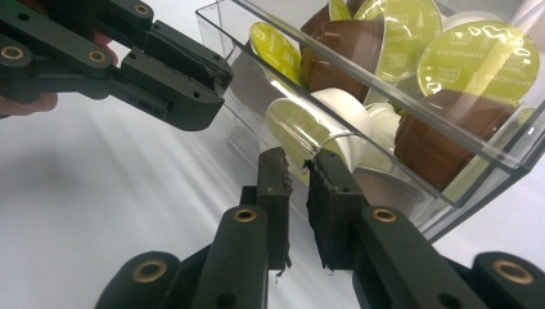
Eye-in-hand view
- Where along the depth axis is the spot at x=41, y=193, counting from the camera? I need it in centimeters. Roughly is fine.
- Roughly 20 centimeters from the viewpoint.
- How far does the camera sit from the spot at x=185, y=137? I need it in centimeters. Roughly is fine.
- Close to 23 centimeters.
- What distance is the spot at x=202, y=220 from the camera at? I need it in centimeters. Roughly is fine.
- It's 19 centimeters away.
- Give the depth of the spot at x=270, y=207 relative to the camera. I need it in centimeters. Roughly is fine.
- About 7 centimeters from the camera.
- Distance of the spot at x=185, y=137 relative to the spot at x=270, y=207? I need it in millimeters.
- About 175 millimeters apart.
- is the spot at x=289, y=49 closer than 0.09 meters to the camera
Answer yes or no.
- no
